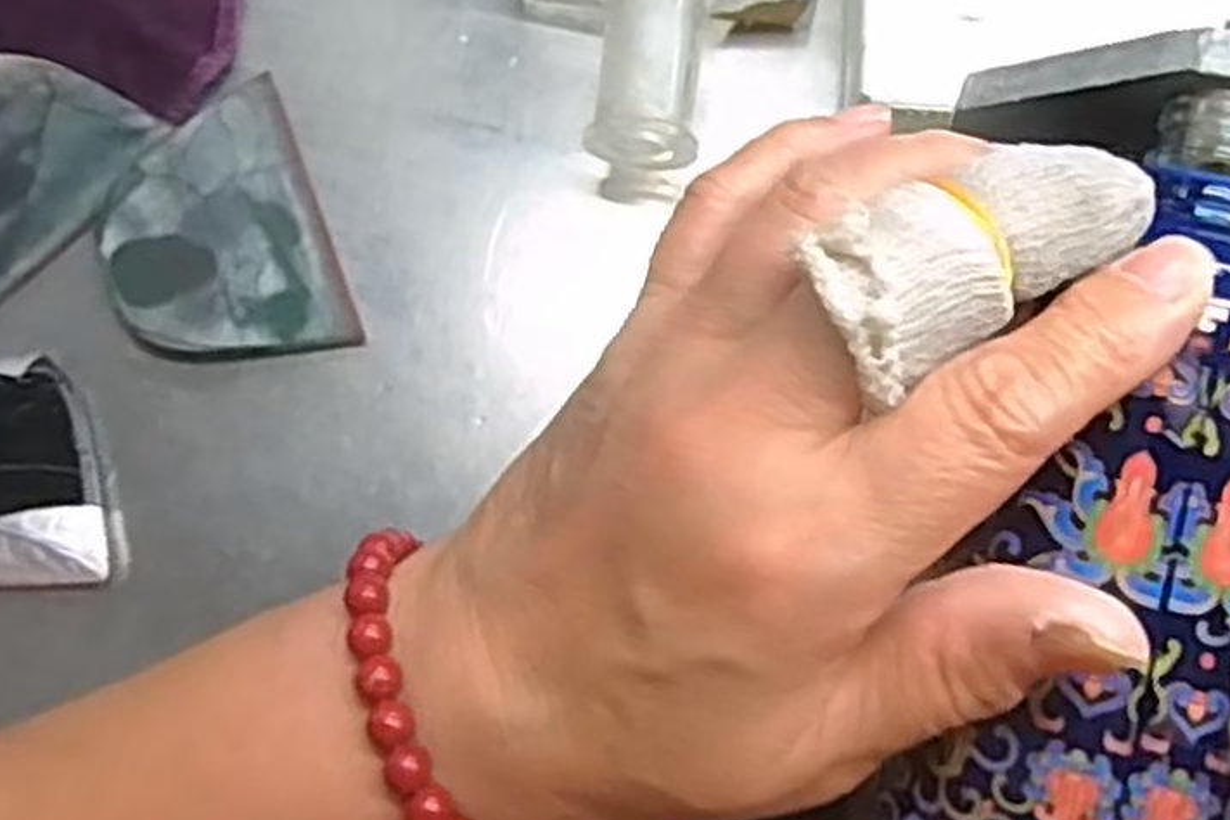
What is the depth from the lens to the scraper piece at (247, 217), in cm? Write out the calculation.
Opposite edges: (234, 80), (330, 350)
Real span parallel to the image plane ≈ 8.0 cm
Span in the image = sqrt((330 - 234)^2 + (350 - 80)^2) = 287 px
Focal length ≈ 1270 px
Depth = focal length * real span / span in the image = 1270 * 8.0 / 287 = 35.4 cm
